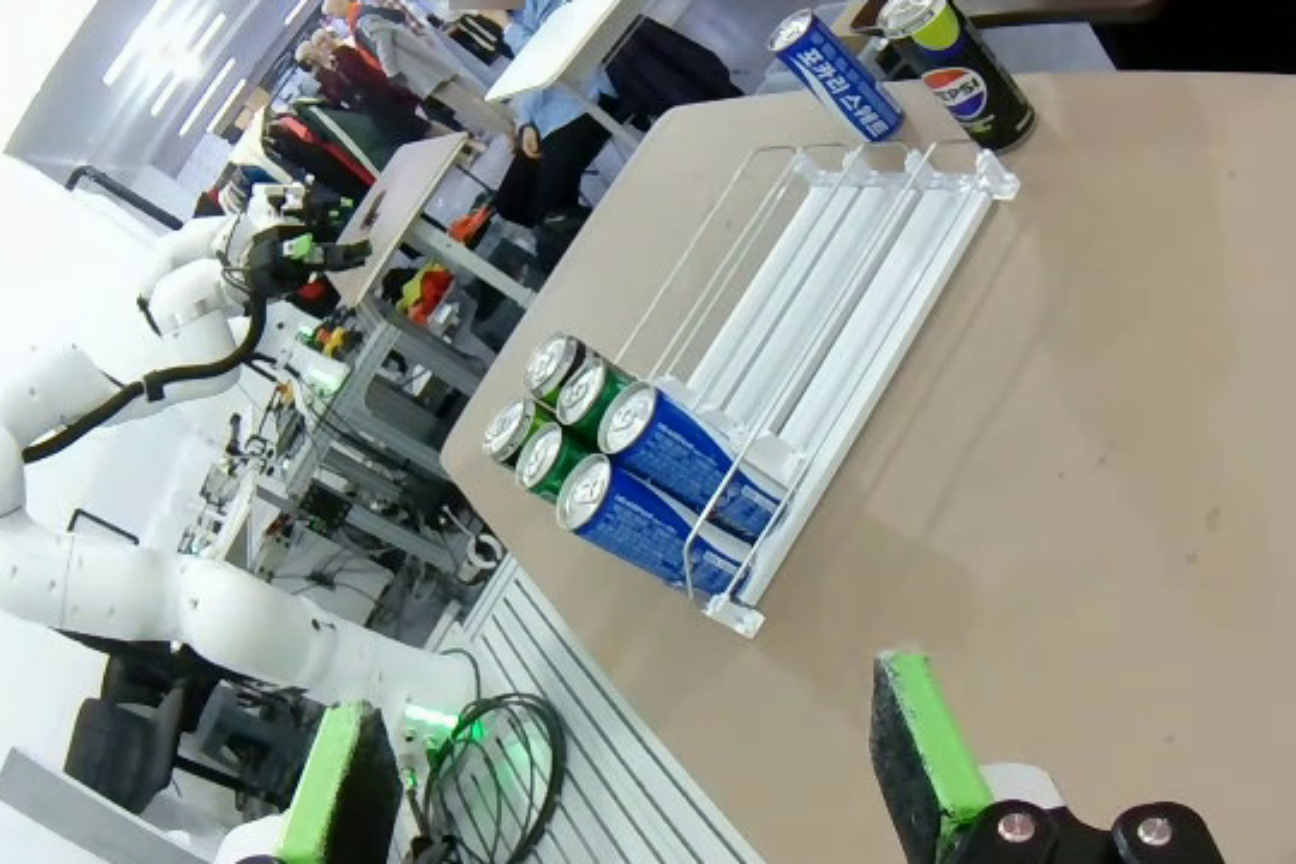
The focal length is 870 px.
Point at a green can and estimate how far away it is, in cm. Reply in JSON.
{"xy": [553, 452], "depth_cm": 56.8}
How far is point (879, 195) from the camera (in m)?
0.67
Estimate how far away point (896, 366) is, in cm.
57.9
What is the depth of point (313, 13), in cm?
406.8
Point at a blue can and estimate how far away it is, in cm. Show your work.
Position in the image: (610, 510)
Endpoints: (565, 481), (737, 575)
Span in the image = √((737 − 565)² + (575 − 481)²) = 196 px
Real span ≈ 12.8 cm
Distance = focal length × real span / span in the image = 870 × 12.8 / 196 = 56.8 cm
